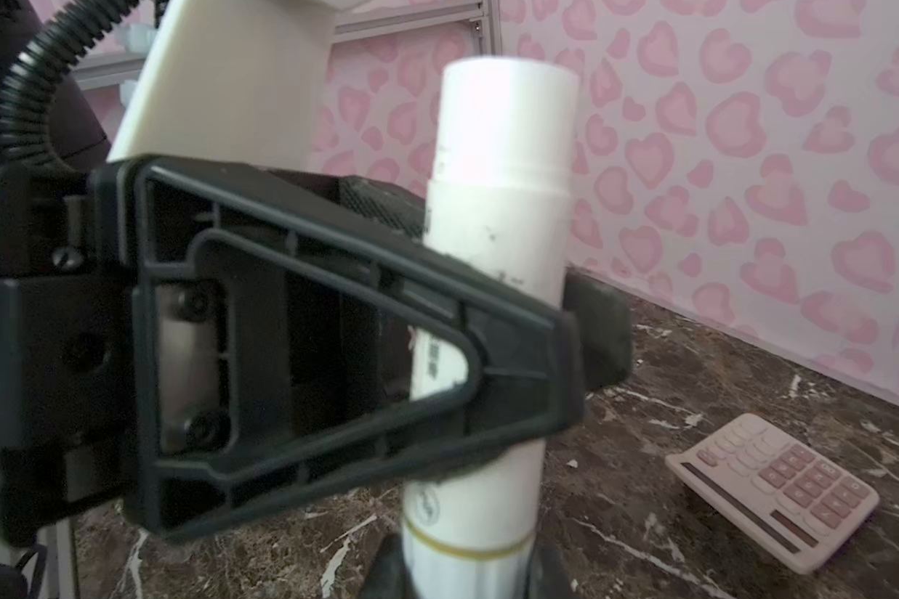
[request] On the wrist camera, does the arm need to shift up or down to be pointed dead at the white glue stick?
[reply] up
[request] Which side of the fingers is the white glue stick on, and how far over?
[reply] right by 0.7 centimeters
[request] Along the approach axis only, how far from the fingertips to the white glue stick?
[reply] 0.8 centimeters
